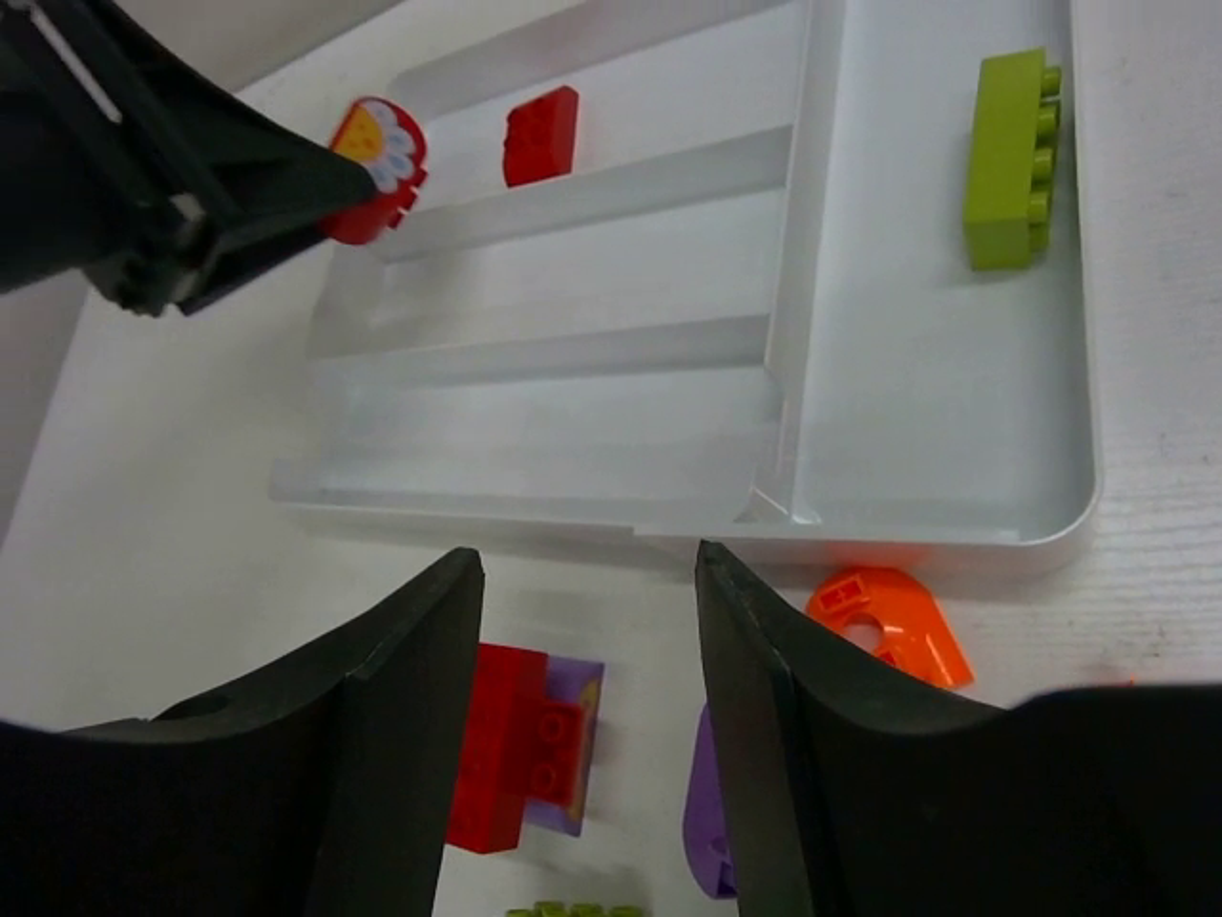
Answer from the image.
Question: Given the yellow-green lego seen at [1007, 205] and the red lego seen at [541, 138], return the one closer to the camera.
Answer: The yellow-green lego.

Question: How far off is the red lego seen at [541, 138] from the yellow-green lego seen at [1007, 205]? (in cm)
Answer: About 22.9cm.

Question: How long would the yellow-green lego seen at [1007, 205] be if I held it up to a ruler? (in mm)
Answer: About 70mm.

